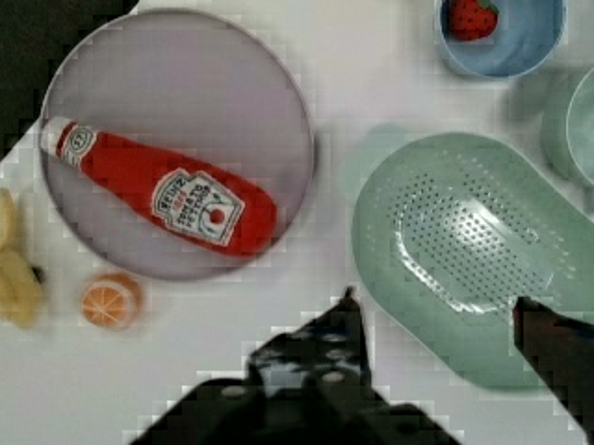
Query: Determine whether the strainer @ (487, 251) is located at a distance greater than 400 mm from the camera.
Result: yes
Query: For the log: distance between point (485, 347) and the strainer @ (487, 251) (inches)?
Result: 3.4 in
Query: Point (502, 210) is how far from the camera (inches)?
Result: 20.3 in
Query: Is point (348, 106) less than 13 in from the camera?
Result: no
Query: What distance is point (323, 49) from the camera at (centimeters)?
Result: 57.2 cm
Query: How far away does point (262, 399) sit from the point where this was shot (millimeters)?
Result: 106 mm
